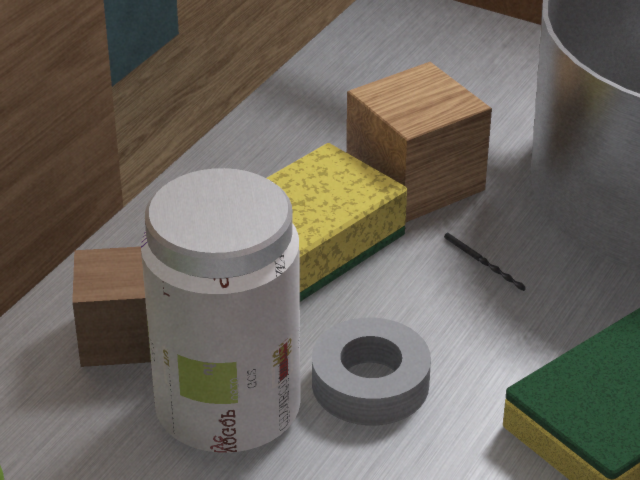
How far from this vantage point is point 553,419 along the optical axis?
759 millimetres

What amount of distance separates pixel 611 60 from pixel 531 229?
150 mm

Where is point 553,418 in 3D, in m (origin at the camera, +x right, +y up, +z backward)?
(0.113, -0.087, -0.759)

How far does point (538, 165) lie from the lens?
0.928m

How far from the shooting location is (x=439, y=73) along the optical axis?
0.939 metres

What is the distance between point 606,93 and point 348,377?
20.7cm

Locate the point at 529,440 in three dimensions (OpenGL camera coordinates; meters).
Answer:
(0.104, -0.099, -0.775)

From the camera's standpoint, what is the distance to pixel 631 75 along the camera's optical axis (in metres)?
1.015

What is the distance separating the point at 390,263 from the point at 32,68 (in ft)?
1.611

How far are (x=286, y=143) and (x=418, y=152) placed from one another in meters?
0.121

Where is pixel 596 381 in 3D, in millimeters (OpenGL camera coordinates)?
(138, -71, -780)

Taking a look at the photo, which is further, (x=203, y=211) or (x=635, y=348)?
(x=635, y=348)

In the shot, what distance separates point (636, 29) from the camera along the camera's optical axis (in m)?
0.994

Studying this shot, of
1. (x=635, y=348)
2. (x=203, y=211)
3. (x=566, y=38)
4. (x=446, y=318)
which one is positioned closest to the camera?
(x=203, y=211)

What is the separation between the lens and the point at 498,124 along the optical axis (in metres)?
1.004

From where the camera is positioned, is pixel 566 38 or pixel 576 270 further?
pixel 566 38

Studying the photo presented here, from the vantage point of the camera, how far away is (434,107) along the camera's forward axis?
2.986 ft

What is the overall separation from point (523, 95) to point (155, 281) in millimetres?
393

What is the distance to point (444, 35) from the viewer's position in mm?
1090

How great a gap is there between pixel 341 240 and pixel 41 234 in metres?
0.555

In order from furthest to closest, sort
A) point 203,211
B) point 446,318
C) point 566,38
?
point 566,38 > point 446,318 > point 203,211

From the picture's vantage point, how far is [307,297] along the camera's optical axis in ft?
2.856
